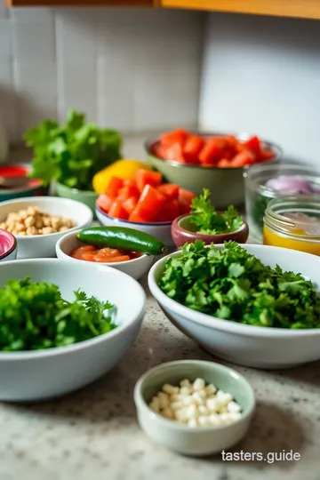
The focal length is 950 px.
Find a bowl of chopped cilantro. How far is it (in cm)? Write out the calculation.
Position in the image: (209, 224)
Opposite edges: (172, 223), (247, 225)
Size in pixels = sqrt((247 - 172)^2 + (225 - 223)^2) = 75 px
Real size ≈ 8.5 cm
Depth = focal length * real size / size in pixels = 950 * 8.5 / 75 = 107.7 cm
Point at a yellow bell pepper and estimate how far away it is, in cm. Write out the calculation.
Position in the image: (117, 172)
Opposite edges: (92, 184), (143, 162)
Size in pixels = sqrt((143 - 92)^2 + (184 - 162)^2) = 56 px
Real size ≈ 7.1 cm
Depth = focal length * real size / size in pixels = 950 * 7.1 / 56 = 120.4 cm
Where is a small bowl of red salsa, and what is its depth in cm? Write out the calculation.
Position in the image: (103, 255)
Opposite edges: (56, 244), (149, 267)
Size in pixels = sqrt((149 - 56)^2 + (267 - 244)^2) = 96 px
Real size ≈ 10.6 cm
Depth = focal length * real size / size in pixels = 950 * 10.6 / 96 = 104.9 cm
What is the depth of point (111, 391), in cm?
89.1
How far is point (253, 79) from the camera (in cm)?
142.1
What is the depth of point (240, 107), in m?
1.471
